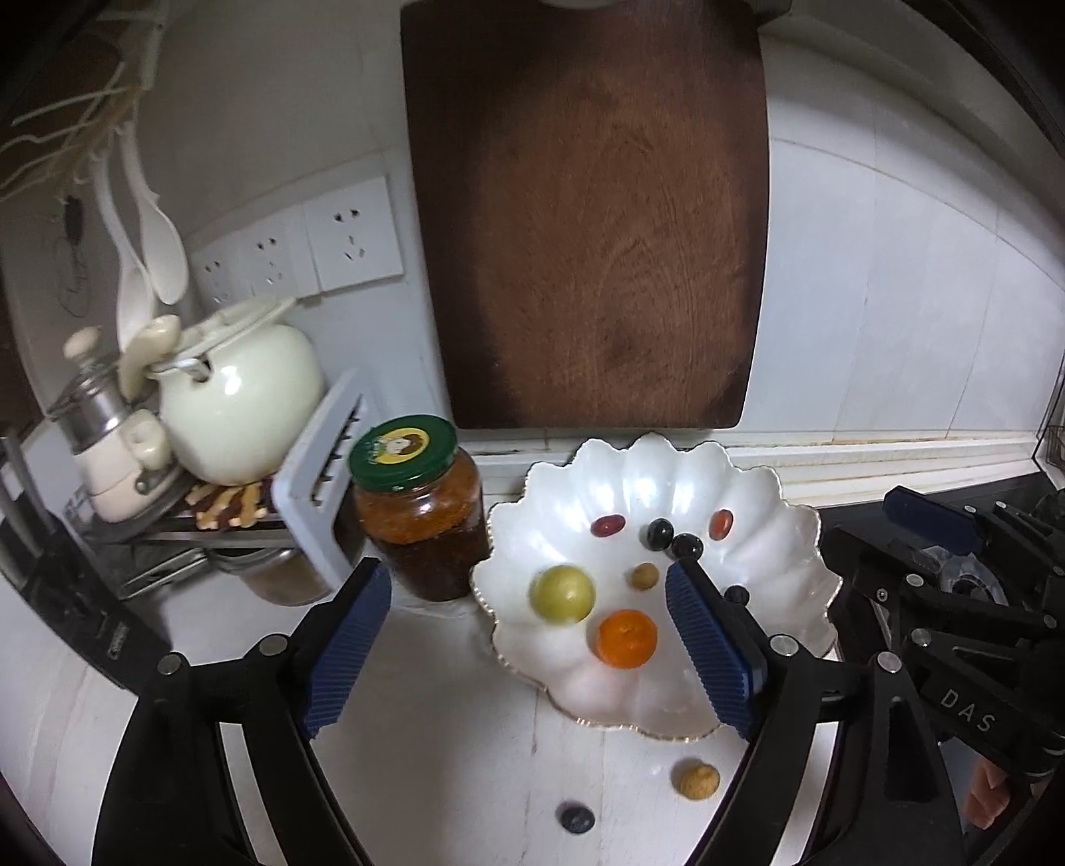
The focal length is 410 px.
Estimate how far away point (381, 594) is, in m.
0.107
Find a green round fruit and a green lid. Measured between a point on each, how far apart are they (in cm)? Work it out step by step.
Green round fruit: pixel (564, 593), depth ≈ 28.7 cm
Green lid: pixel (405, 452), depth ≈ 27.7 cm
Difference across the image ≈ 15.3 cm
Depth difference = 28.7 - 27.7 = 1.0 cm
Total distance = √(difference across the image² + depth difference²) = √(15.3² + 1.0²) = 15.3 cm
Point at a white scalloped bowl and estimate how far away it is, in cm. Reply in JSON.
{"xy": [649, 479], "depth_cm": 39.0}
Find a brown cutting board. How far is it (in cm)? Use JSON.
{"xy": [590, 154], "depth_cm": 22.8}
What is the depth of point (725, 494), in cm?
36.2
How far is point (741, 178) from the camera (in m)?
0.221
